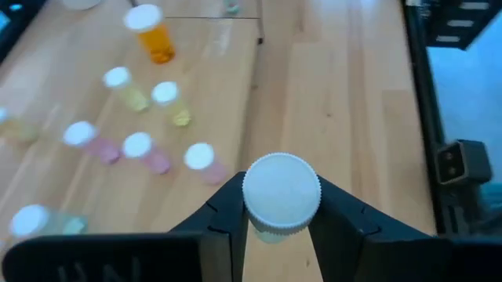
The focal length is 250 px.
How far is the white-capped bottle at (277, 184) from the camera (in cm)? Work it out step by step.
Actual size ≈ 2.8 cm
Edges: (263, 157), (300, 230)
Size in the image = √((300 - 263)² + (230 - 157)²) = 82 px
Distance from the camera = focal length × actual size / size in the image = 250 × 2.8 / 82 = 8.5 cm
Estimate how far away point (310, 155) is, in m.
0.343
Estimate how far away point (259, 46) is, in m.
0.435
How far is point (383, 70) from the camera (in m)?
0.397
